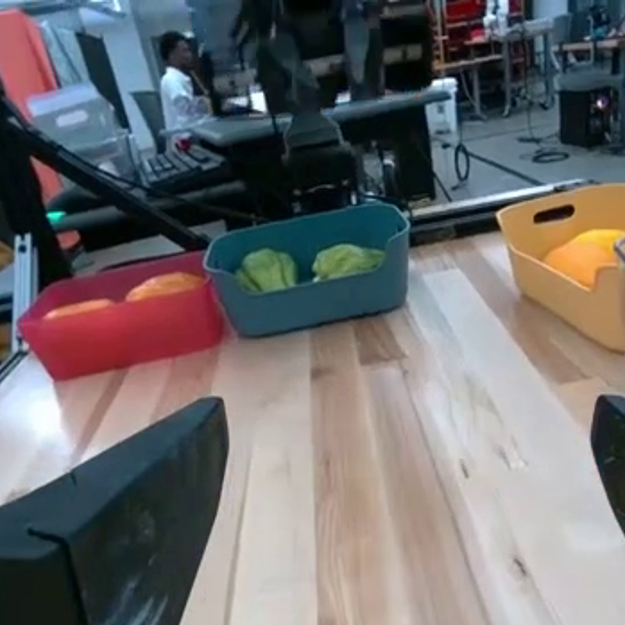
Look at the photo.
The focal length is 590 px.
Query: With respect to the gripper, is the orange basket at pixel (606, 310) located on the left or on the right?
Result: right
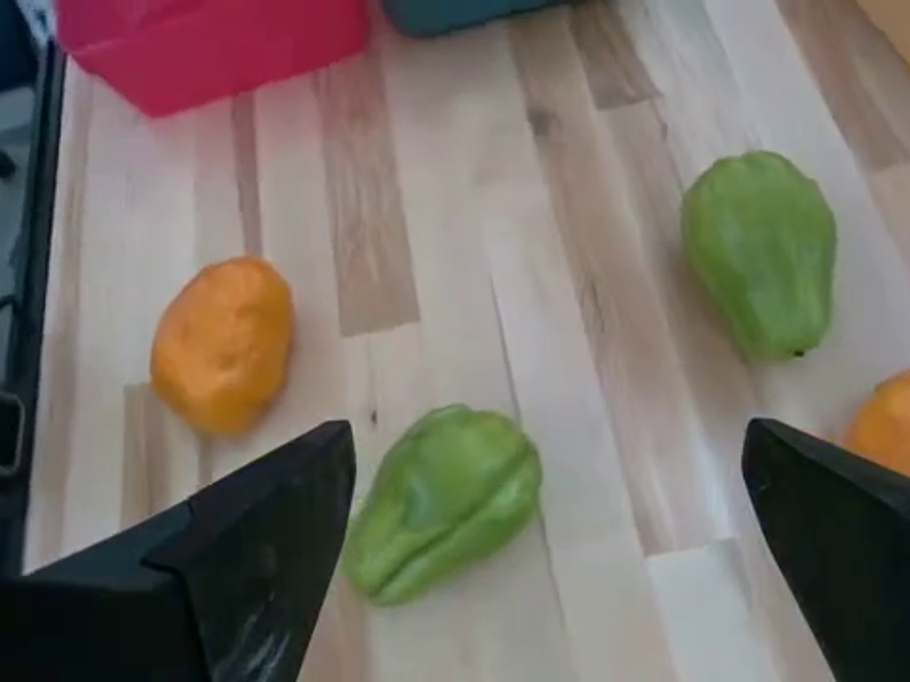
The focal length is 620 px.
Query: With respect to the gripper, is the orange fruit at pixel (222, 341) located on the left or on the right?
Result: left
